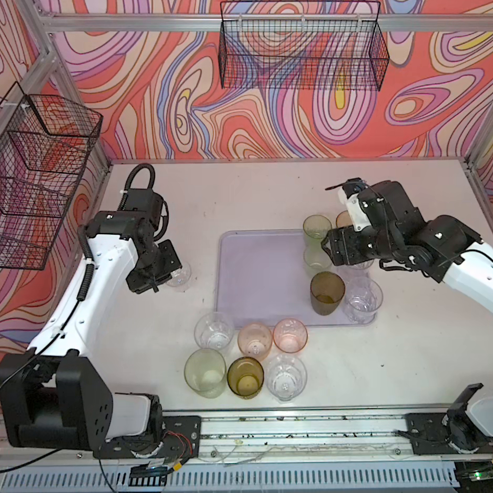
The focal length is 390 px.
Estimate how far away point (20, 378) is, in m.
0.398
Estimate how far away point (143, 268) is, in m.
0.677
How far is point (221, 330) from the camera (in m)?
0.873
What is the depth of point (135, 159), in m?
1.256
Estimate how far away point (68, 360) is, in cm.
41.0
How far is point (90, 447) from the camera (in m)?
0.423
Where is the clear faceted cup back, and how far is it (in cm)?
(365, 299), 92.0 cm
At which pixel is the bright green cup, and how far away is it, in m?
(317, 225), 0.980 m
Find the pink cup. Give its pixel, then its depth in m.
(290, 335), 0.870 m
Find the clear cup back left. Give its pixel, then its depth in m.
(215, 329), 0.869 m
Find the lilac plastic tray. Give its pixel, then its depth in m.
(261, 275), 0.963 m
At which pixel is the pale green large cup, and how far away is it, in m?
(204, 371), 0.832 m
